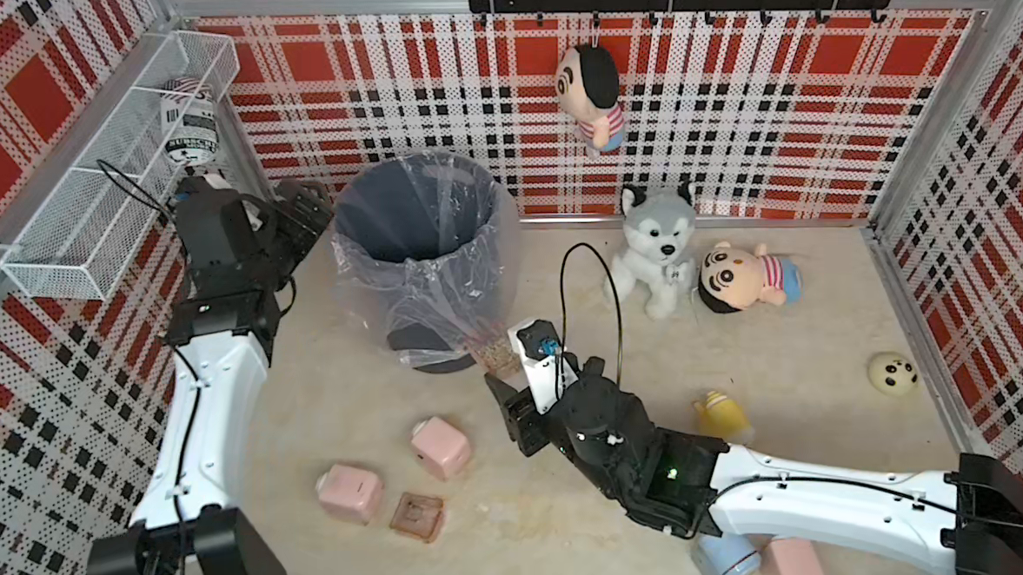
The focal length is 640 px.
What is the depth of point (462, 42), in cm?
99.0
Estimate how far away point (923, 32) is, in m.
0.983
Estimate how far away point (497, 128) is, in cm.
113.2
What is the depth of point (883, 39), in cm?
99.0
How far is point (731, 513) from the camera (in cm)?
52.4
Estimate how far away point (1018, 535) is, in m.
0.469
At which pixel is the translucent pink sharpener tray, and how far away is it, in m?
(416, 515), 0.883 m
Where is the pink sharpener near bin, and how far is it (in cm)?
(439, 446), 87.3 cm
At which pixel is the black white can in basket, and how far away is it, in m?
(189, 115), 0.796 m
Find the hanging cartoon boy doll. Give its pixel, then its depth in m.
(588, 81), 0.926 m
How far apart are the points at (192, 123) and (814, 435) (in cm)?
96.1
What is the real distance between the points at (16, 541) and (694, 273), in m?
0.960
